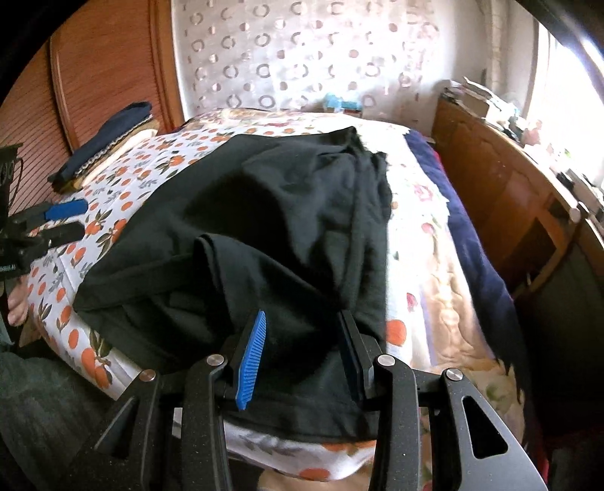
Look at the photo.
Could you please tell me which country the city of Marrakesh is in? Morocco
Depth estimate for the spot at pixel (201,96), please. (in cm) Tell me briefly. The depth of the spot at pixel (201,96) is 176.1 centimeters.
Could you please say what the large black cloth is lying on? On the bed
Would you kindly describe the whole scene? The photo shows a bedroom seen from a gripper camera, with black jaws in the foreground. A dark garment or cloth is spread over a bed with a patterned sheet, and some folded fabric sits to one side. Wooden furniture stands around the bed, and bright light comes in from the right.
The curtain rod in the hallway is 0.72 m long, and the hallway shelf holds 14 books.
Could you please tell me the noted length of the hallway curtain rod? The hallway curtain rod is noted as 0.72 m long.
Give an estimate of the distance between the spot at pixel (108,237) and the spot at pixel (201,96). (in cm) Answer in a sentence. The straight-line distance between the spot at pixel (108,237) and the spot at pixel (201,96) is 226.4 centimeters.
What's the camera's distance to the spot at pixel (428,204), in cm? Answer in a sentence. Along the camera's viewing axis, the spot at pixel (428,204) is 66.4 centimeters out.
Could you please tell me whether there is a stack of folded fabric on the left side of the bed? Yes, a stack of folded fabric is on the left side of the bed.
